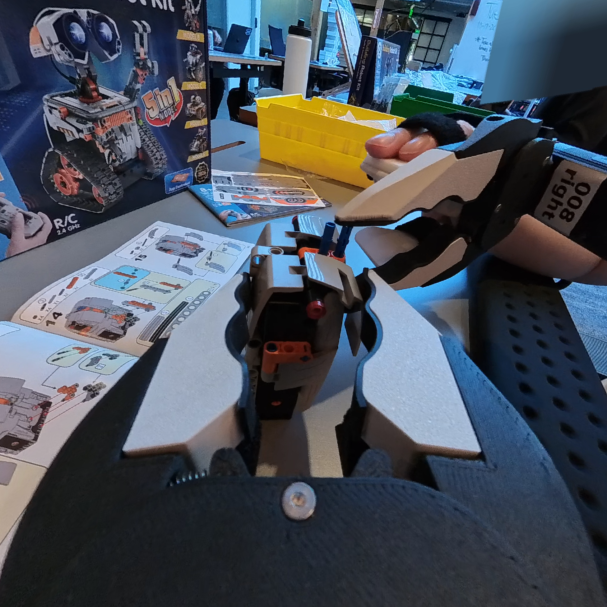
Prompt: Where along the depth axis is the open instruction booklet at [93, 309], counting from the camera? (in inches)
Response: 9.0

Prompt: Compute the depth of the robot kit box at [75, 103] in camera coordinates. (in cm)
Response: 26.3

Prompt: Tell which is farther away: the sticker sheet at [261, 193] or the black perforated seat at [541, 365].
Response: sticker sheet

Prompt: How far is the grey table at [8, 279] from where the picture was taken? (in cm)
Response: 25.2

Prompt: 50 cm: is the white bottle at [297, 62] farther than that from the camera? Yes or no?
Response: yes

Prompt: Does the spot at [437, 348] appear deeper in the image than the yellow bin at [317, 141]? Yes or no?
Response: no

